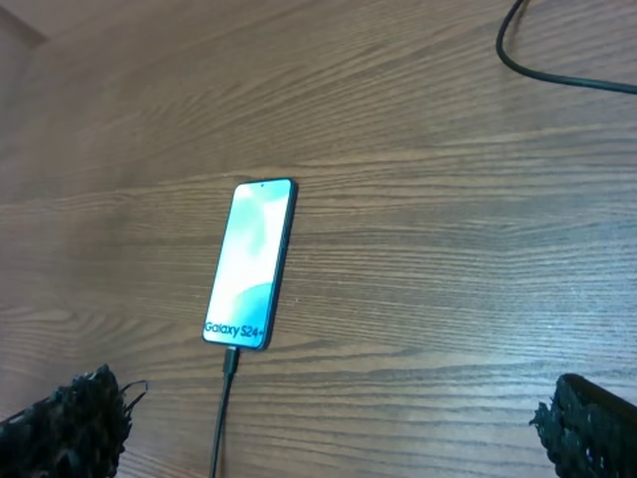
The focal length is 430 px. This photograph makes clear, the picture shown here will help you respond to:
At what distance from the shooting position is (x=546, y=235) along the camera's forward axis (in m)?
0.277

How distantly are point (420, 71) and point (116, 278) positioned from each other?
408mm

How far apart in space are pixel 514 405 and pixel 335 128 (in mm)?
278

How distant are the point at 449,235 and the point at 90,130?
0.601 meters

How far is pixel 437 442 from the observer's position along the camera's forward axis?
0.901 ft

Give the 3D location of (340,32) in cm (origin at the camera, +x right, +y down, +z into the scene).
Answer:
(2.4, -21.8, 45.0)

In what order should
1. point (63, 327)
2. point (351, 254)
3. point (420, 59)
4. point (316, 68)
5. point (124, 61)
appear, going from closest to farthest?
point (351, 254) < point (420, 59) < point (316, 68) < point (63, 327) < point (124, 61)

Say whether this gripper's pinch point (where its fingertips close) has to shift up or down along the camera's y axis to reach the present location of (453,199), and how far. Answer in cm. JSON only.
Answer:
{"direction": "up", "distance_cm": 6.4}

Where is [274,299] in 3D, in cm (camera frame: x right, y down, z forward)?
(-3.8, 5.2, 37.8)

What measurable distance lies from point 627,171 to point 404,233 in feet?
0.507

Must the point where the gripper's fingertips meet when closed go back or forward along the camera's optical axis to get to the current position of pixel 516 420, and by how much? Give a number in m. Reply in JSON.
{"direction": "forward", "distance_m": 0.159}

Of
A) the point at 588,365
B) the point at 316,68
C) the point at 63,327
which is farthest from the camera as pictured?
the point at 63,327

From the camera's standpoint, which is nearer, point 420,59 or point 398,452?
point 398,452

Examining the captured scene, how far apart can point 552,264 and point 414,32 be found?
0.252 metres

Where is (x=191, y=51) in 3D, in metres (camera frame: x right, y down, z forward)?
(-0.173, -0.258, 0.599)

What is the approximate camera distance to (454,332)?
29.0cm

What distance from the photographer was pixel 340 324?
0.341 metres

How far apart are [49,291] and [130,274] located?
0.167m

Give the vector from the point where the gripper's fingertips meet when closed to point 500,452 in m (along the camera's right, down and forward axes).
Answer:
(0.105, 0.095, 0.159)

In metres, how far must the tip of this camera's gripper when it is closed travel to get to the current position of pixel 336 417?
0.243

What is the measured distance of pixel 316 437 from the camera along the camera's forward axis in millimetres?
321

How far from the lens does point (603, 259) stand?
0.255 metres

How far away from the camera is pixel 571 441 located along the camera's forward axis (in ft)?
0.278

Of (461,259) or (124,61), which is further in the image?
(124,61)

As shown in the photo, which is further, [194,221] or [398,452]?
[194,221]

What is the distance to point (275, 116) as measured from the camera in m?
0.462

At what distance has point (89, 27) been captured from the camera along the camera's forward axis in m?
0.825
